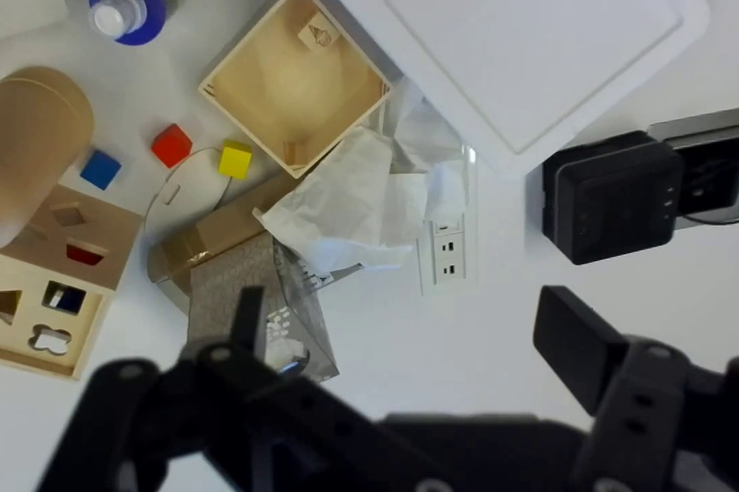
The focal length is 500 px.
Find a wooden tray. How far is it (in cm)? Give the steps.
Position in the image: (296, 89)
Endpoints: (248, 33), (343, 137)
Span in the image = √((343 - 248)² + (137 - 33)²) = 141 px
True span ≈ 13.4 cm
Depth = focal length · true span / span in the image = 500 · 13.4 / 141 = 47.5 cm
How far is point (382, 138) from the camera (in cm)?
54.1
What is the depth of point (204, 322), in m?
0.483
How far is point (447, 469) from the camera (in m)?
0.077
